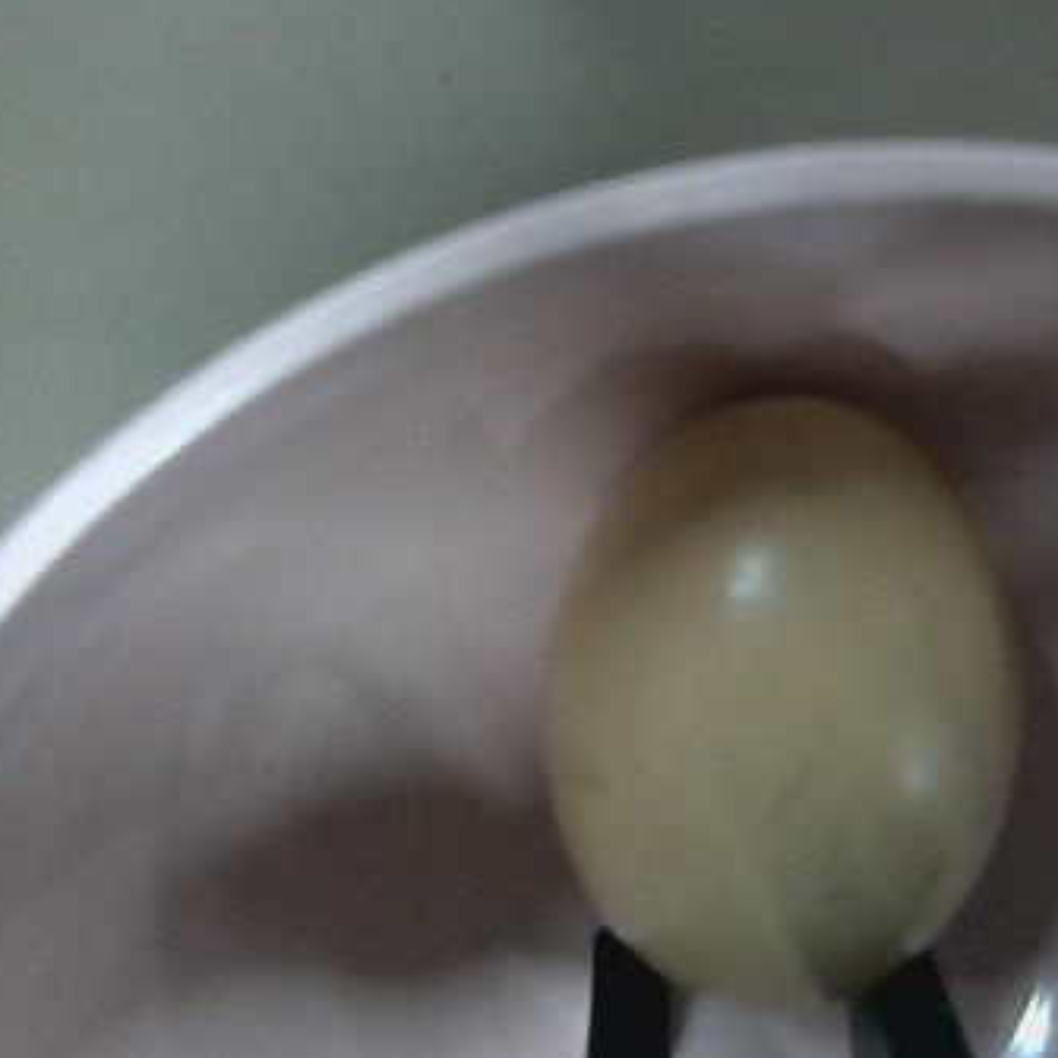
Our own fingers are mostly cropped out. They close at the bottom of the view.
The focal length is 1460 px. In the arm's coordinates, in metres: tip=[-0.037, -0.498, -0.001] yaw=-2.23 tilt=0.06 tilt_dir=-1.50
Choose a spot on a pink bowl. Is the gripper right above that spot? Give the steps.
Pink bowl: at (102, 690)
Where the gripper would land: (753, 1013)
Error right in the image ≈ -0.069 m
Error up in the image ≈ 0.040 m
Image right, in the arm's axes = (cos(yaw), sin(yaw)) = (cos(-2.23), sin(-2.23)) = (-0.612, -0.790)
Image up, in the arm's axes = (-sin(yaw), cos(yaw)) = (0.790, -0.612)
Move = error right * image right + error up * image up = -0.069 * (-0.612, -0.790) + 0.040 * (0.790, -0.612) = (0.074, 0.030) m
Goal = tip + move = (-0.037, -0.498) + (0.074, 0.030) = (0.037, -0.468) m
Distance to move = sqrt(0.074^2 + 0.030^2) = 0.080 m
Lined up (within 0.02 m)? 0.080 >= 0.02, so no
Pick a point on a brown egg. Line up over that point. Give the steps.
Brown egg: at (778, 690)
Where the gripper would land: (753, 1013)
Error right in the image ≈ 0.000 m
Error up in the image ≈ 0.041 m
Image right, in the arm's axes = (cos(yaw), sin(yaw)) = (cos(-2.23), sin(-2.23)) = (-0.612, -0.790)
Image up, in the arm's axes = (-sin(yaw), cos(yaw)) = (0.790, -0.612)
Move = error right * image right + error up * image up = 0.000 * (-0.612, -0.790) + 0.041 * (0.790, -0.612) = (0.032, -0.025) m
Goal = tip + move = (-0.037, -0.498) + (0.032, -0.025) = (-0.005, -0.523) m
Distance to move = sqrt(0.032^2 + (-0.025)^2) = 0.041 m
Lined up to begin with (within 0.02 m)? 0.041 >= 0.02, so no
